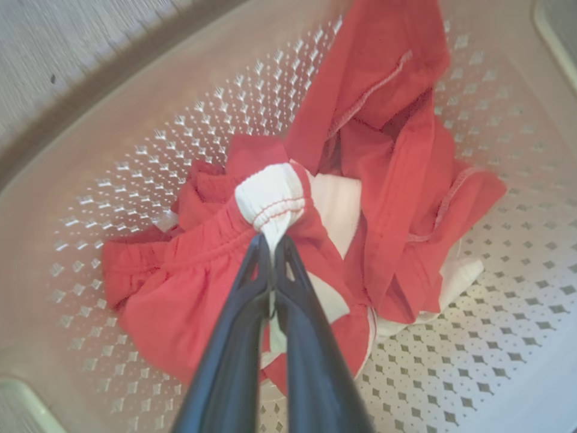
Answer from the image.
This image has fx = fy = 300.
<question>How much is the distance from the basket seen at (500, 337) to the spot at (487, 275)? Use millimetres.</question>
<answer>about 46mm</answer>
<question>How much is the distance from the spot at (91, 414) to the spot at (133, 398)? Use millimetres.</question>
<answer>about 28mm</answer>
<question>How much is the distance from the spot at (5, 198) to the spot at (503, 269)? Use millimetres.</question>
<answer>about 276mm</answer>
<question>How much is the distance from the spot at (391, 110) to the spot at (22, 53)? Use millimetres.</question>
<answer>about 331mm</answer>
